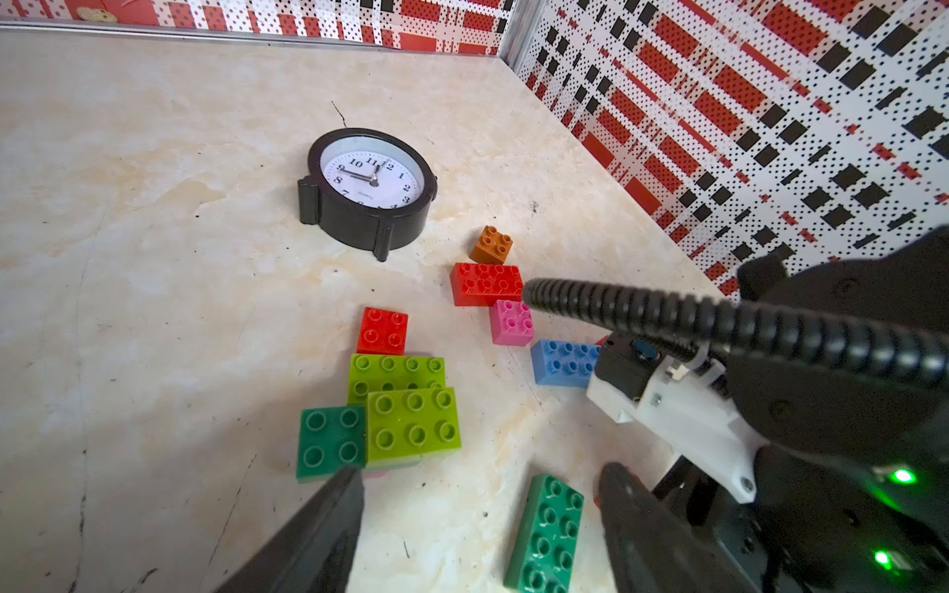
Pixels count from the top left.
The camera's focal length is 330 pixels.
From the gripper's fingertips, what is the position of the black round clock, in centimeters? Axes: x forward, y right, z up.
19.5, -9.7, 13.4

